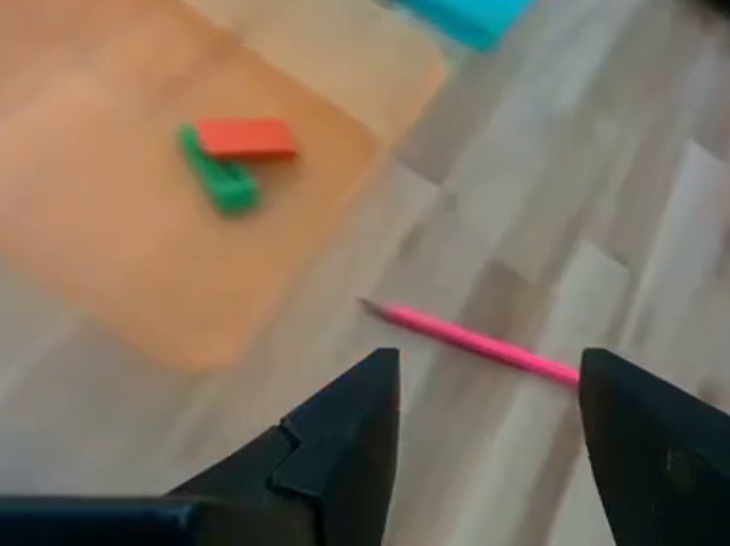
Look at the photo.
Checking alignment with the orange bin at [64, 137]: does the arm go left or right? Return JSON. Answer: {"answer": "left"}
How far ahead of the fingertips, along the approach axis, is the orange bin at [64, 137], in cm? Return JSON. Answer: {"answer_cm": 18.5}
